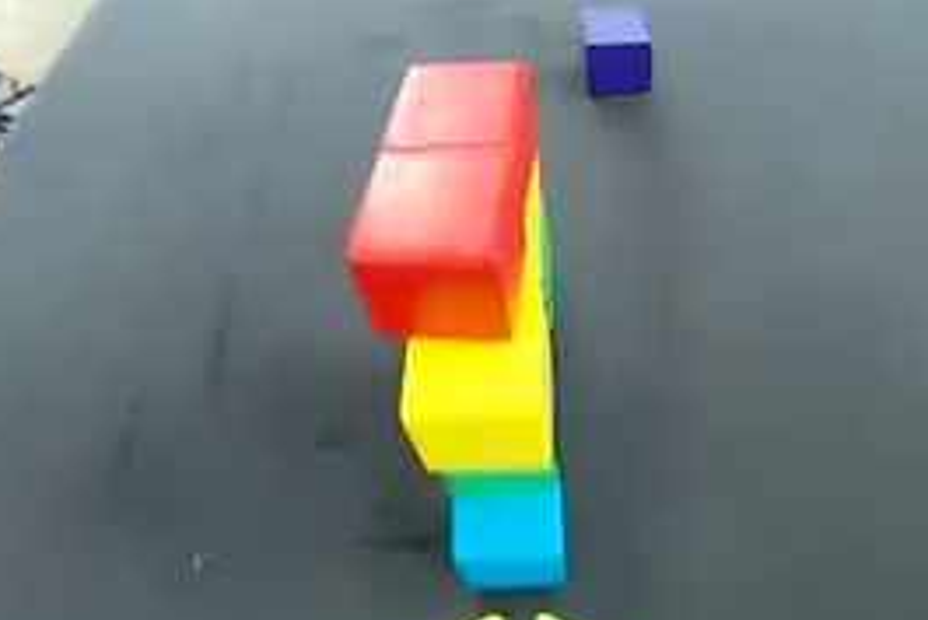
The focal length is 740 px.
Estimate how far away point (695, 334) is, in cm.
26.2
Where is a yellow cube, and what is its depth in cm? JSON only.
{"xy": [478, 397], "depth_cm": 15.5}
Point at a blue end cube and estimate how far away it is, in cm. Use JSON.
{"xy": [509, 548], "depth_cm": 19.6}
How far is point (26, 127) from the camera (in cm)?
38.6
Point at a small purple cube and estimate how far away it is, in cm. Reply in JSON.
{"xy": [618, 50], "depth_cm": 31.3}
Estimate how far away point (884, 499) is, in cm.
22.1
